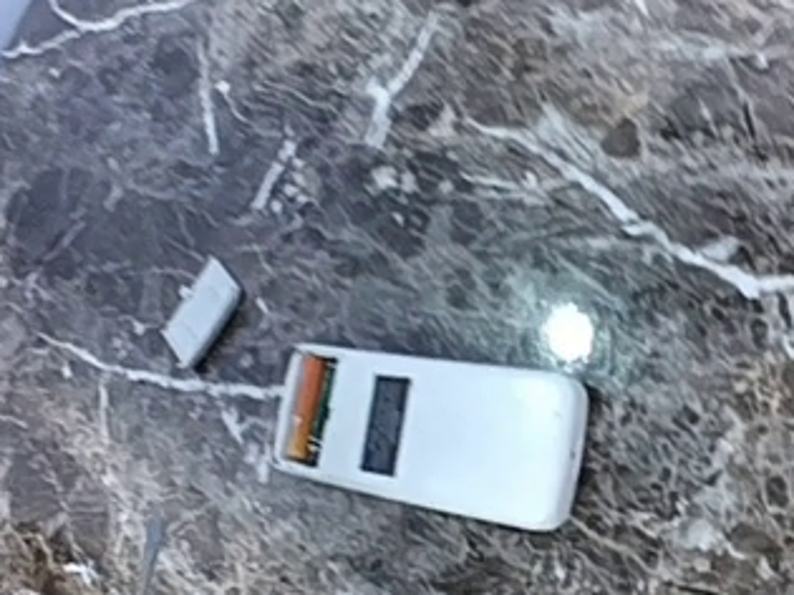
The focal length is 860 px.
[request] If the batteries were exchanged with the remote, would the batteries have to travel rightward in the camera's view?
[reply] yes
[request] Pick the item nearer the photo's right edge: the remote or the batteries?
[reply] the remote
